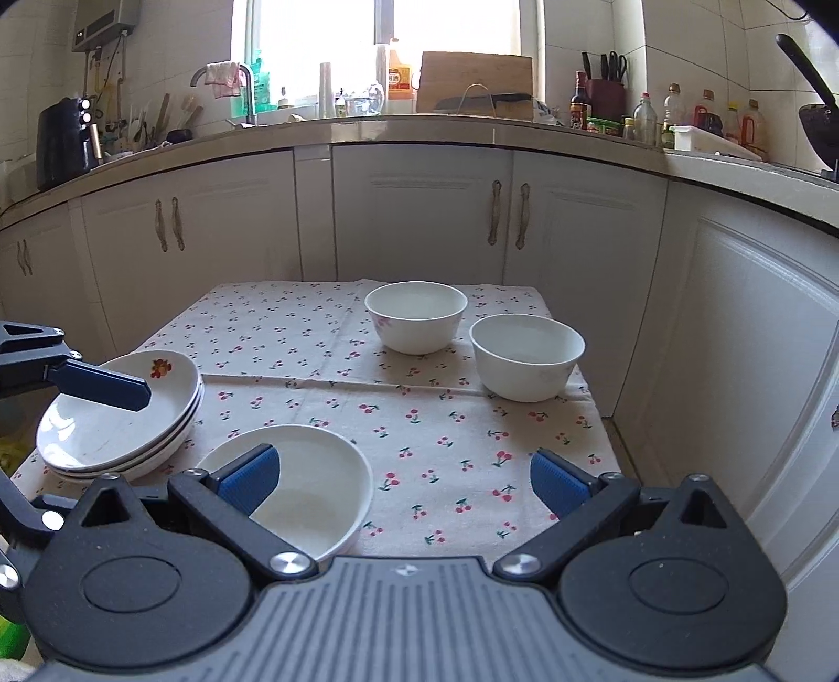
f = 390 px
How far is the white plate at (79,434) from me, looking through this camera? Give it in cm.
Looks like 27.9 centimetres.
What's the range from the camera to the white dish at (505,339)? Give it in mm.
It's about 390 millimetres away.
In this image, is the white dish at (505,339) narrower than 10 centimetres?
Yes
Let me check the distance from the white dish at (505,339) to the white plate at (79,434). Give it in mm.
Approximately 446 millimetres.
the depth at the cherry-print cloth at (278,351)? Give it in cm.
43.6 centimetres or so.
